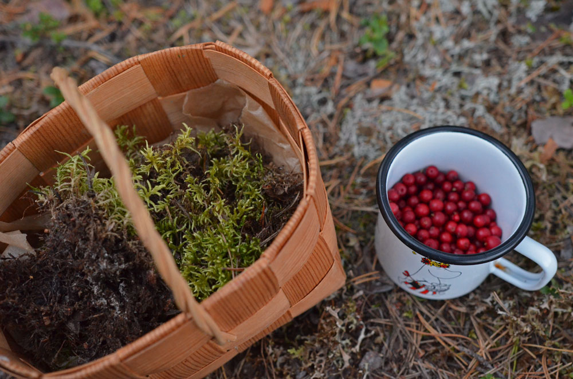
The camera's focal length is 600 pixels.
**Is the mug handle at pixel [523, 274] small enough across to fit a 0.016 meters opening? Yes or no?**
no

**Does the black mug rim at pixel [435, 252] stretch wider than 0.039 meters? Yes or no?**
yes

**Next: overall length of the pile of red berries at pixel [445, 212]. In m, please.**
0.072 meters

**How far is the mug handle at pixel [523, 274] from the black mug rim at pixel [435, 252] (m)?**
0.073 meters

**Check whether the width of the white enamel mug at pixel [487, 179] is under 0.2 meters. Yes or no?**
yes

